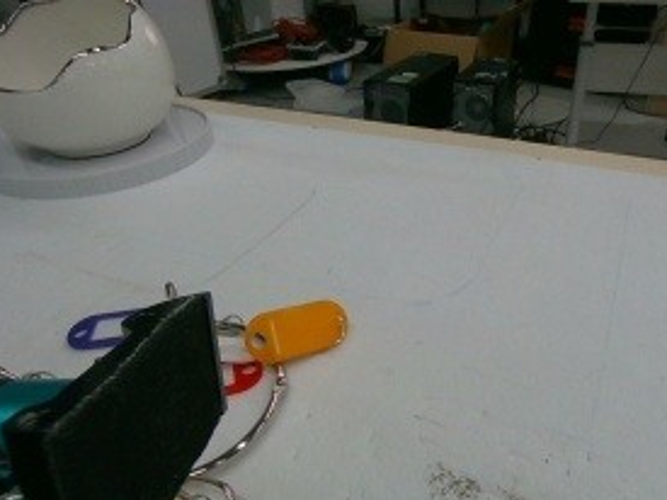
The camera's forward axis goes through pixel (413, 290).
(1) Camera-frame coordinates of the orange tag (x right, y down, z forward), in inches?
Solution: (-2.1, 0.7, 8.9)
